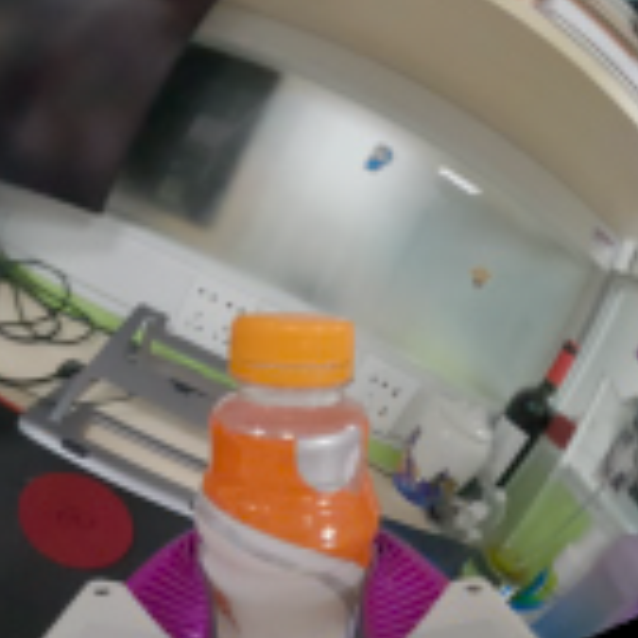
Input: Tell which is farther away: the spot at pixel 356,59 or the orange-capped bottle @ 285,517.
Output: the spot at pixel 356,59
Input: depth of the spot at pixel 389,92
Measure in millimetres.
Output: 452 millimetres
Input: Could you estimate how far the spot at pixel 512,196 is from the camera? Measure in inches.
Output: 19.4 inches
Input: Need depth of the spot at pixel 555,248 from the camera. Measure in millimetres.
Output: 517 millimetres
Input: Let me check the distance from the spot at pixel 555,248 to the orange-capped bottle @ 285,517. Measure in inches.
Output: 22.5 inches
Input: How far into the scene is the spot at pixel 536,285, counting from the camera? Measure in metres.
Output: 0.531 metres
